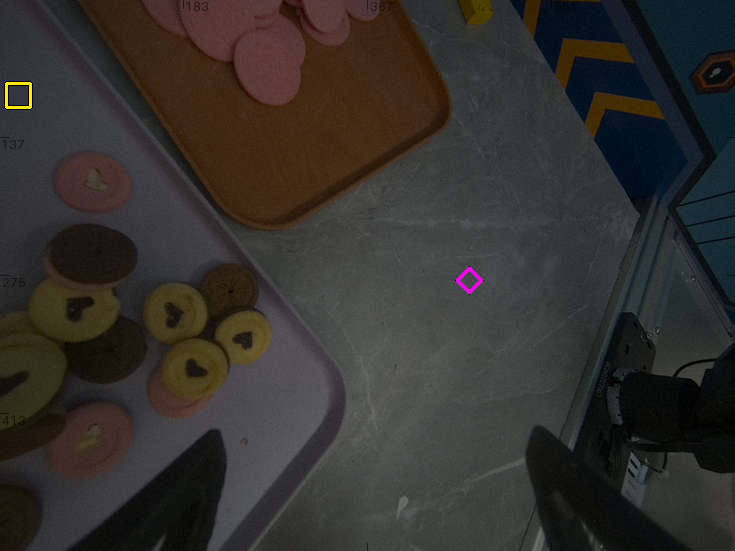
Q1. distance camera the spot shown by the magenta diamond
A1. 273 millimetres

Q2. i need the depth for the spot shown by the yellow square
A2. 160 millimetres

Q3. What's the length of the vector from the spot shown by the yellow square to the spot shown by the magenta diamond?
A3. 303 millimetres

